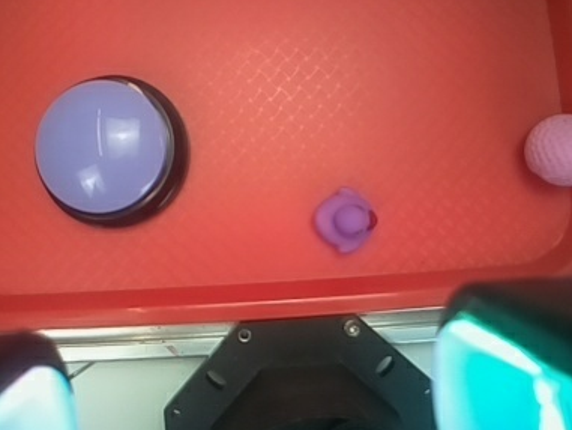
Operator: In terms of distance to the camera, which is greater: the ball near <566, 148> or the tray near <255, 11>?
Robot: The tray, I'd say.
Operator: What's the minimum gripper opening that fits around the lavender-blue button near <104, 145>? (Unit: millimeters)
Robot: About 70 millimeters.
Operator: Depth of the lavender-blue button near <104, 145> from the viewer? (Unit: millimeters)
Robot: It's 249 millimeters away.
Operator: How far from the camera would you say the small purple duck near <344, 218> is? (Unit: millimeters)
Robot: It's about 264 millimeters away.
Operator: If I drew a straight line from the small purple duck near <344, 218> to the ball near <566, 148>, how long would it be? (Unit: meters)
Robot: I get 0.124 meters.
